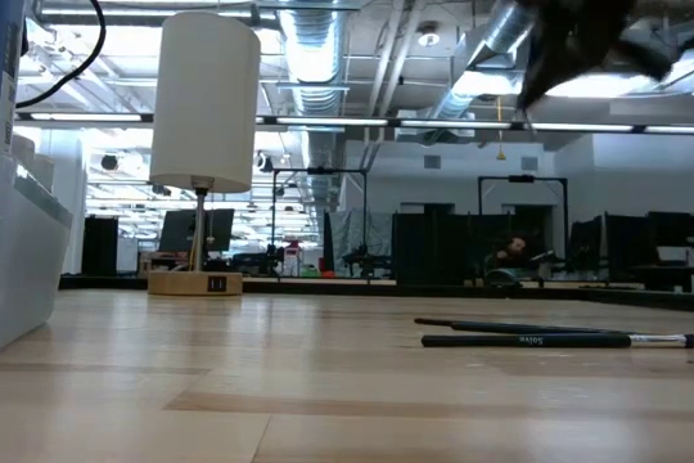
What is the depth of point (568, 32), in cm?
37.1
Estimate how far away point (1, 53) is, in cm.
35.0
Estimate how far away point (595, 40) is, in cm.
38.8
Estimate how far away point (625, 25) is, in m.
0.358
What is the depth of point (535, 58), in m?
0.409
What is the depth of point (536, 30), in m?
0.381
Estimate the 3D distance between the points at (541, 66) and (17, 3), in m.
0.473
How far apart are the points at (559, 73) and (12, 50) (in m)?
0.485
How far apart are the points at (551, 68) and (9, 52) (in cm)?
47.5
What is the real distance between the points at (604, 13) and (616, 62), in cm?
9.3
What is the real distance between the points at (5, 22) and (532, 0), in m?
0.447
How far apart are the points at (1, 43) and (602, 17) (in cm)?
50.2
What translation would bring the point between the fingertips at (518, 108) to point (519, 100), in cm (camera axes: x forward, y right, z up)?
-1.1, -0.4, 0.5
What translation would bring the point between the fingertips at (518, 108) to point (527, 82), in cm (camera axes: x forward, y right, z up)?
-2.3, -0.2, 1.9
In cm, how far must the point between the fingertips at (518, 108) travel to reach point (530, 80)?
3.4
